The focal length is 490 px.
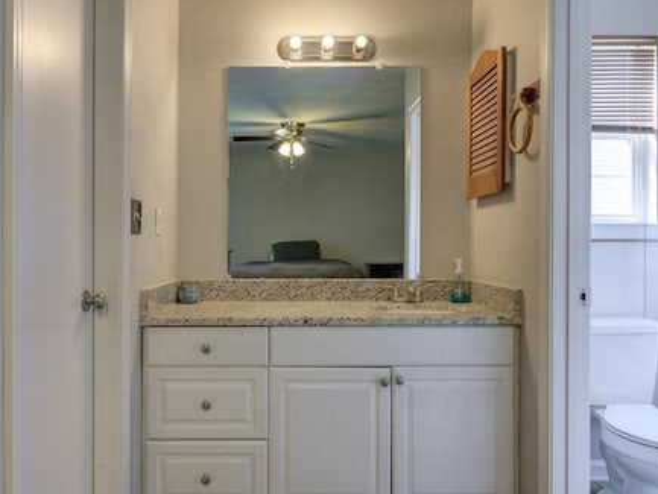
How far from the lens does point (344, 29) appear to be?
2439 millimetres

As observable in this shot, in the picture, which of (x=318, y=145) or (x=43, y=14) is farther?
(x=318, y=145)

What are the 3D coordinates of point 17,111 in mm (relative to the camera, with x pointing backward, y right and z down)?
(-879, -599, -260)

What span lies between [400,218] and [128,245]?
1367mm

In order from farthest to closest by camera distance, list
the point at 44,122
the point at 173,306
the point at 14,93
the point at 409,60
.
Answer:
the point at 409,60, the point at 173,306, the point at 44,122, the point at 14,93

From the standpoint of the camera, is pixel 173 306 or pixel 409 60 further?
pixel 409 60

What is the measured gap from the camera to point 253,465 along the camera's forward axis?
183cm

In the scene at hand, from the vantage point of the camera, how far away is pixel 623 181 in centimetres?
259

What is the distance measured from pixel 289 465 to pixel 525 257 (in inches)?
46.1

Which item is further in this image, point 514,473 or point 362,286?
point 362,286

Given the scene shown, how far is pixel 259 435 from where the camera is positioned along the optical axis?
72.1 inches

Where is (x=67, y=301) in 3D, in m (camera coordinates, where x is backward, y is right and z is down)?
(-1.31, -0.74, 0.16)

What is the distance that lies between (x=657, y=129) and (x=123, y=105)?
251 cm

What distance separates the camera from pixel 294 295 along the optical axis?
2.38 meters

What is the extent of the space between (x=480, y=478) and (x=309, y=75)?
1916 mm

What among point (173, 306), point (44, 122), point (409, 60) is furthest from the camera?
point (409, 60)

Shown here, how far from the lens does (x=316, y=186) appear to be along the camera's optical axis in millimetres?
2407

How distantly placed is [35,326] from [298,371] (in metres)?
1.00

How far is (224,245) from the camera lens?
2368 millimetres

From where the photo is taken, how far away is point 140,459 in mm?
1766

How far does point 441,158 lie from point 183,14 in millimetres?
1452

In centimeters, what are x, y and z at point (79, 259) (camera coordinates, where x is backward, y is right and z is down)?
(-140, -75, 4)

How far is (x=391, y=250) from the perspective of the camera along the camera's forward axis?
2458 mm
